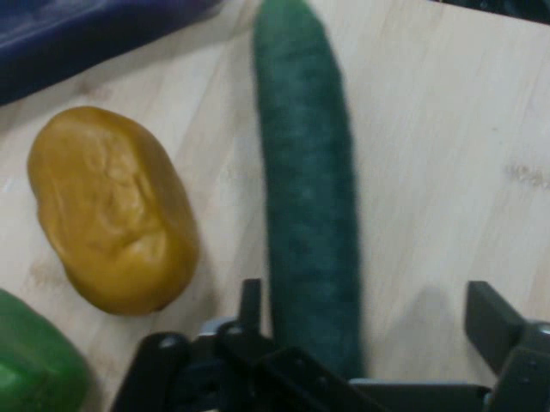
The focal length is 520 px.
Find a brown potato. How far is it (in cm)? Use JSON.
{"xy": [112, 211], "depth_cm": 19.0}
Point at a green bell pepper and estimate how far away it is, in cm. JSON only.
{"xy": [30, 366], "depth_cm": 19.5}
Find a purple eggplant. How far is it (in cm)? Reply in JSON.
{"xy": [77, 30], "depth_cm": 24.3}
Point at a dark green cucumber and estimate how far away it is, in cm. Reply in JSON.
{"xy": [305, 171], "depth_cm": 20.0}
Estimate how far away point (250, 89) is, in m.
0.26
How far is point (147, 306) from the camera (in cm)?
19.8
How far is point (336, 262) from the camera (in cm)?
19.5
